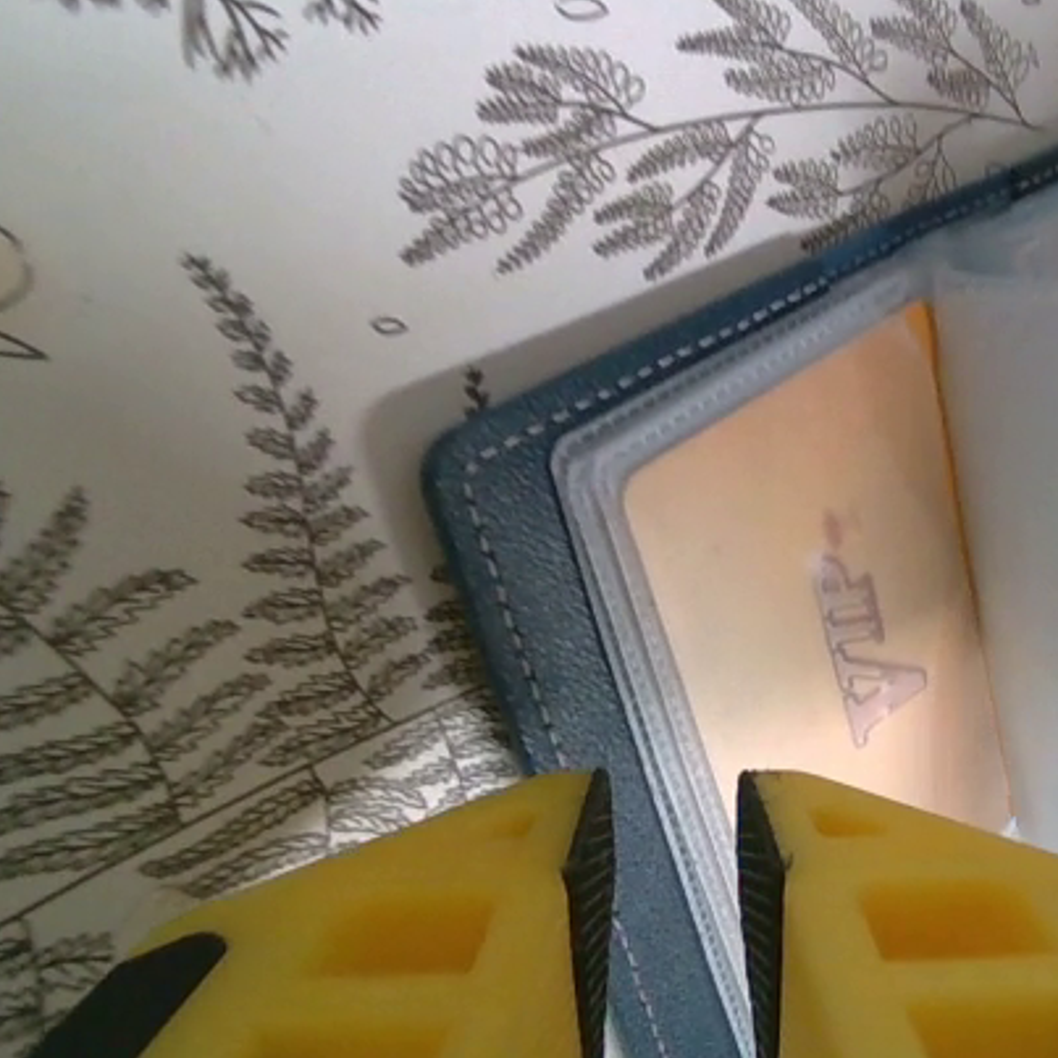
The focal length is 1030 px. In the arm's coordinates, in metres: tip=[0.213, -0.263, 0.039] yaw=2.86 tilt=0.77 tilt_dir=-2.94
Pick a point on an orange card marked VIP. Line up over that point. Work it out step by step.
Orange card marked VIP: pixel (825, 597)
Where the gripper would land: (562, 748)
Gap right in the picture: about 0.037 m
Gap up in the picture: about 0.011 m
Picture right, in the arm's axes = (cos(yaw), sin(yaw)) = (cos(2.86), sin(2.86)) = (-0.961, 0.278)
Picture up, in the arm's axes = (-sin(yaw), cos(yaw)) = (-0.278, -0.961)
Move = gap right * picture right + gap up * picture up = 0.037 * (-0.961, 0.278) + 0.011 * (-0.278, -0.961) = (-0.039, 0.000) m
Goal = tip + move = (0.213, -0.263) + (-0.039, 0.000) = (0.174, -0.263) m
Length of the move = sqrt((-0.039)^2 + 0.000^2) = 0.039 m
Lined up before the move (within 0.02 m)? 0.039 >= 0.02, so no
